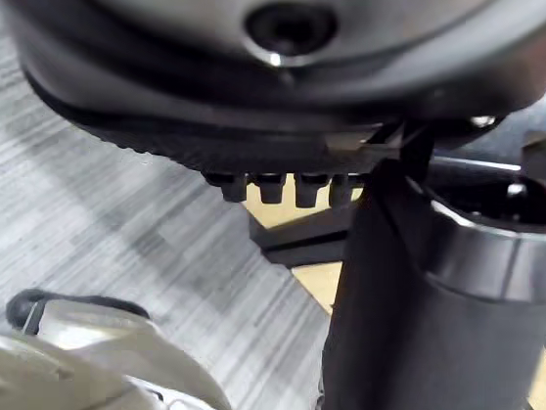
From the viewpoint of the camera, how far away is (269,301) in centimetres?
71.2

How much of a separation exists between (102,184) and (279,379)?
589 mm

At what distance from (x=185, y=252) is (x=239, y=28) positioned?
0.632m

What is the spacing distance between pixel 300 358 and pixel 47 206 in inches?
25.24

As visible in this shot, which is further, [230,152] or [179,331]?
[179,331]

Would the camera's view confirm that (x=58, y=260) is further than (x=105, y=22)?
Yes

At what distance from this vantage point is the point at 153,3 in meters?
0.042

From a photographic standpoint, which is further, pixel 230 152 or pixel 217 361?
pixel 217 361

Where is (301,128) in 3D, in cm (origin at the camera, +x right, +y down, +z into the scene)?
(0.6, -1.5, 5.7)

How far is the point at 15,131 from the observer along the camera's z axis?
0.545 m

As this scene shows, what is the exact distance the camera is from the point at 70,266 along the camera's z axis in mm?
540

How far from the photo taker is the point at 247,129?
5.9cm

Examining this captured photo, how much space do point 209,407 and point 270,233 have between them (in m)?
0.551

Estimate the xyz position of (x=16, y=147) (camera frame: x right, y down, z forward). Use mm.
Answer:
(-447, -99, 541)

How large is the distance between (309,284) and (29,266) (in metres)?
0.576

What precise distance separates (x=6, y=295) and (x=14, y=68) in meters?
0.400

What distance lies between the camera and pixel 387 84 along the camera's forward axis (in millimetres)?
46

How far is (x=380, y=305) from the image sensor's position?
4.9cm

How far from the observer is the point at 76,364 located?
150 millimetres

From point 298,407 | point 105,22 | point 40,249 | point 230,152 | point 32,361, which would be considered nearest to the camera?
point 105,22

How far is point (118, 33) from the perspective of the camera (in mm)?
45

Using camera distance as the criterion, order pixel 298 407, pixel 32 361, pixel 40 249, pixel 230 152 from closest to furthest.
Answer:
1. pixel 230 152
2. pixel 32 361
3. pixel 40 249
4. pixel 298 407

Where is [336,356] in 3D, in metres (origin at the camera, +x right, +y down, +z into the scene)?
(0.014, 0.034, 0.062)
